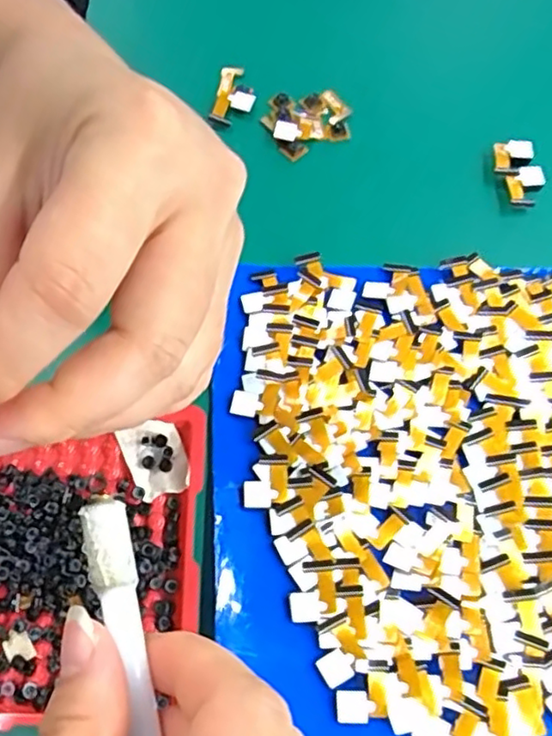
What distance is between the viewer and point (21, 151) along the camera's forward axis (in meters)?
0.136

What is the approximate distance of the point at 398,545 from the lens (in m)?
0.202

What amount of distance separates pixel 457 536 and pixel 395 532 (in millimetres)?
20

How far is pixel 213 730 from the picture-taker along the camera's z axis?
10.6 cm

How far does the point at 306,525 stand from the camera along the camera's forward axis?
200 millimetres

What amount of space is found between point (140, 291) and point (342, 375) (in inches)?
4.22

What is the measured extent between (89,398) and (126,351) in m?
0.013

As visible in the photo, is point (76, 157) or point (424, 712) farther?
point (424, 712)

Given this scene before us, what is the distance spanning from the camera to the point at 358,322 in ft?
0.766

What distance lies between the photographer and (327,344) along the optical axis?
226 millimetres

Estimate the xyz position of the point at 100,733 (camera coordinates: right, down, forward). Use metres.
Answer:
(-0.034, 0.071, 0.111)

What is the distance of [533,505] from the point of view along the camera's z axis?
211mm

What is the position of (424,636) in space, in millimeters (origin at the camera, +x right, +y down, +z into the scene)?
(43, 81, 190)

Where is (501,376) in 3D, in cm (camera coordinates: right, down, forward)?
(7.5, 0.5, 23.1)

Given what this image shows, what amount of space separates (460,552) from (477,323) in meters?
0.082

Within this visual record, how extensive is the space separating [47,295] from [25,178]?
0.133 feet

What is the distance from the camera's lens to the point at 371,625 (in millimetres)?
191

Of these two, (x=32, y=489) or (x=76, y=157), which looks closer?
(x=76, y=157)

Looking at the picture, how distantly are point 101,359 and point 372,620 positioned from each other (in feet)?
0.395

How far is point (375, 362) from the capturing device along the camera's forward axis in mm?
228
